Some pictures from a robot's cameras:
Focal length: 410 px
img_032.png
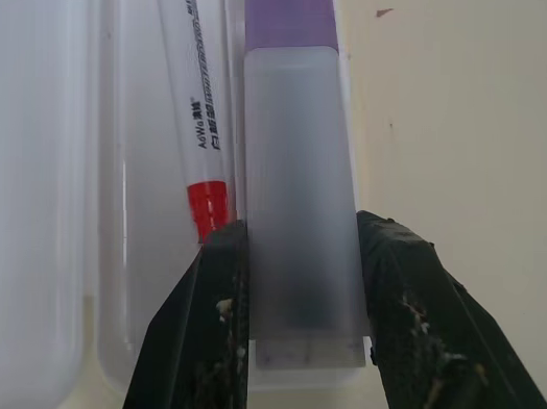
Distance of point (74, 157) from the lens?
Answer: 14.3 cm
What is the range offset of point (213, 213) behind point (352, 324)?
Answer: 5.7 cm
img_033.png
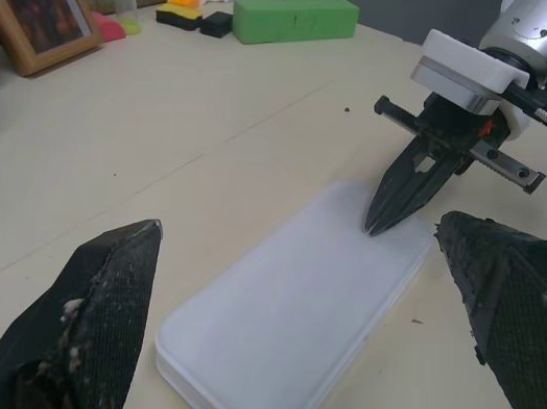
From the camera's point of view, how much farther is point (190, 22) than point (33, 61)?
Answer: 16.8 cm
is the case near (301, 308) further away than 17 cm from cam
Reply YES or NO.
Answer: YES
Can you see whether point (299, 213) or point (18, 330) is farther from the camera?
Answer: point (299, 213)
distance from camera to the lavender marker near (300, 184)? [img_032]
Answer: 9.1 cm
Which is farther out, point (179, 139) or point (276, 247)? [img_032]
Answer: point (179, 139)
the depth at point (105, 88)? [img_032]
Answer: 15.3 cm
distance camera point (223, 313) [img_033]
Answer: 25.4 cm
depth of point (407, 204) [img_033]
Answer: 29.9 cm
